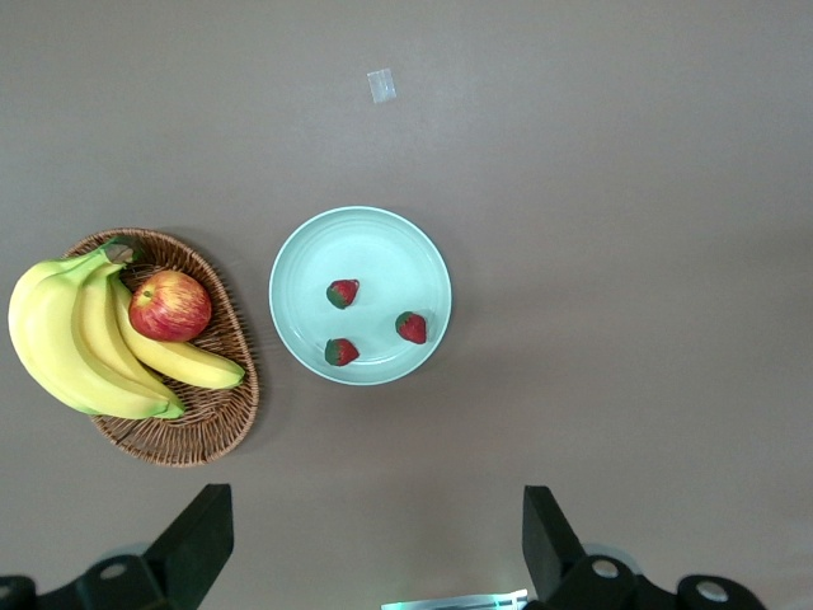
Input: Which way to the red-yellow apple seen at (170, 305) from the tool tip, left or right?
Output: left
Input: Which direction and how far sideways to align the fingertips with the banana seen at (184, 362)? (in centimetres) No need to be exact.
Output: left 23 cm
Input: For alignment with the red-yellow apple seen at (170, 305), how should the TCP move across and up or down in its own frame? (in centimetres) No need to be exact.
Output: left 23 cm, up 4 cm
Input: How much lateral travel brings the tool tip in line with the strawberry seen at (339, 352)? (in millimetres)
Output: left 68 mm
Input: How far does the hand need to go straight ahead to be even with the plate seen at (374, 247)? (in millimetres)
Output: roughly 386 mm
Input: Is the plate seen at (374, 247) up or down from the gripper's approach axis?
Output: up
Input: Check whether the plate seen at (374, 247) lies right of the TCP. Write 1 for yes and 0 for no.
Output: 0
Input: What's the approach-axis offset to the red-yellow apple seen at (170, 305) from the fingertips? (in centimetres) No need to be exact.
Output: roughly 33 cm
